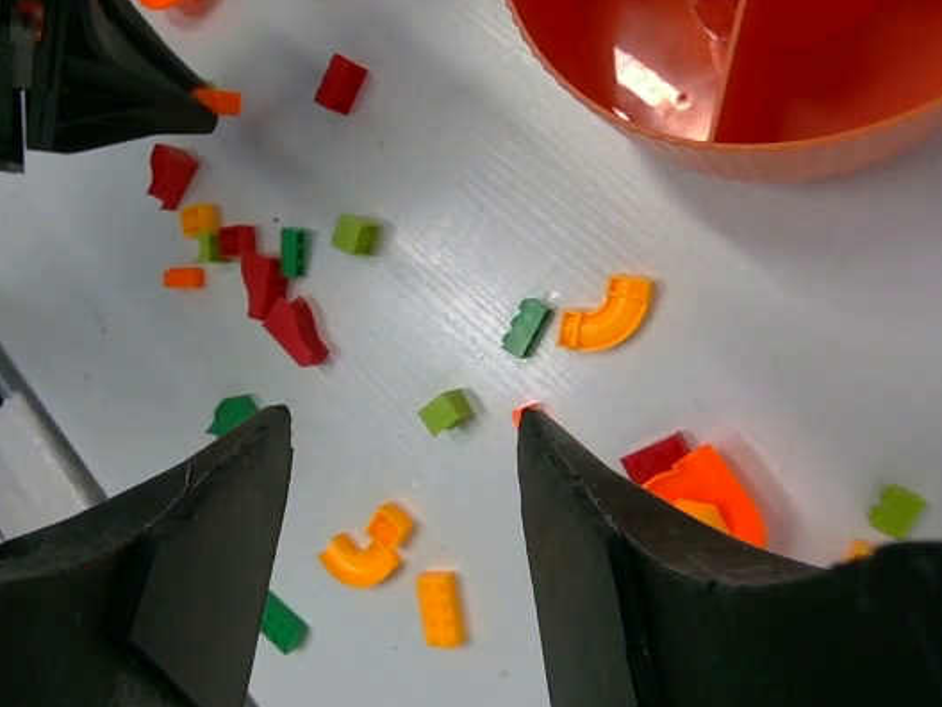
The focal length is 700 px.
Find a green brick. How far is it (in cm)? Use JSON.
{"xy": [894, 515], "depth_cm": 23.0}
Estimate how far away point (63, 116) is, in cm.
29.8
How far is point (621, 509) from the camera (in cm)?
9.0
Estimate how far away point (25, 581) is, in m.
0.06
